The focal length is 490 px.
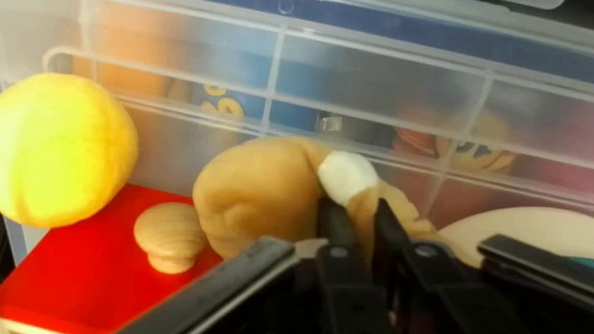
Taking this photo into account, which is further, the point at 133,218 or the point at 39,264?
the point at 133,218

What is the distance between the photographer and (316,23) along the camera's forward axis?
202mm

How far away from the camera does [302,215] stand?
16.8 centimetres

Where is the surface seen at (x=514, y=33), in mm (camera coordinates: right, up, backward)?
(85, 52, -198)

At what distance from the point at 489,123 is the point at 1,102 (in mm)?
202

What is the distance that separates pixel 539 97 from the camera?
0.209 m

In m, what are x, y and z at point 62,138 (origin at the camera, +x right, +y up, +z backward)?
(-0.090, 0.011, -0.184)

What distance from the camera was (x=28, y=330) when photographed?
0.181 metres

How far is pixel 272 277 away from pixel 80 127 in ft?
0.377

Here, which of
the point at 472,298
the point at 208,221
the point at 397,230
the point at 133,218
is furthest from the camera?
the point at 133,218

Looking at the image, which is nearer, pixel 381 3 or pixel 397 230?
pixel 397 230

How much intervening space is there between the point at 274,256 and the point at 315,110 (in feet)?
0.368

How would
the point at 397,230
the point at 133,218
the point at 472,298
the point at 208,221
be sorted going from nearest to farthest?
the point at 472,298
the point at 397,230
the point at 208,221
the point at 133,218

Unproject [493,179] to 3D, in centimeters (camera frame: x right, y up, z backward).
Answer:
(9.1, -0.6, -23.3)

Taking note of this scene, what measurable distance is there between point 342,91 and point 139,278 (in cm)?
11.7

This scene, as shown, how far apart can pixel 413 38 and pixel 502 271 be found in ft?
0.368

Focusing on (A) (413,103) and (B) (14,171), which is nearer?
(B) (14,171)

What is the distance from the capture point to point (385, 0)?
0.198 metres

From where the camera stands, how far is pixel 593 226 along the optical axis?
8.73 inches

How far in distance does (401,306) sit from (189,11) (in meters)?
0.143

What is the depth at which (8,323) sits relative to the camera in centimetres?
18.0

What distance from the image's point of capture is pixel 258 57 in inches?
8.23

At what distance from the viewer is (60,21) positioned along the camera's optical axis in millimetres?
210
